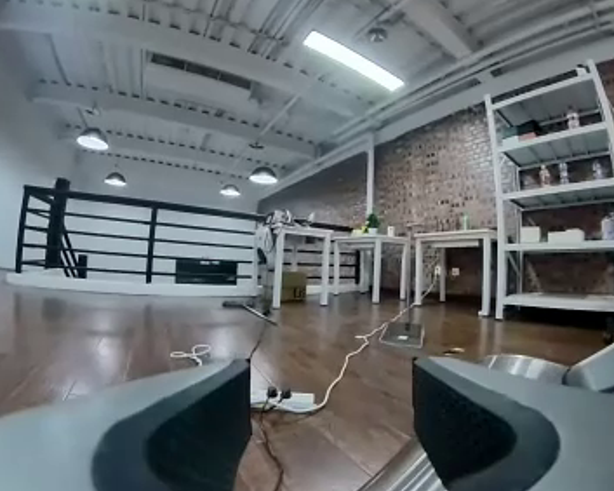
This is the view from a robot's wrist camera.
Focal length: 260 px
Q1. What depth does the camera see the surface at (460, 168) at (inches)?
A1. Somewhere near 108.1 inches.

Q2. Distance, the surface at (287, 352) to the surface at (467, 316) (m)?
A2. I get 1.617 meters.

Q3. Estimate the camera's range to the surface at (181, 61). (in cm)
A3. Somewhere near 278.2 centimeters.

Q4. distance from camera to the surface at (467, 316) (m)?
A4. Approximately 1.952 meters.

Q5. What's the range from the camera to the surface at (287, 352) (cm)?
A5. Somewhere near 121.7 centimeters.

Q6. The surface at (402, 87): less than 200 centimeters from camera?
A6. no

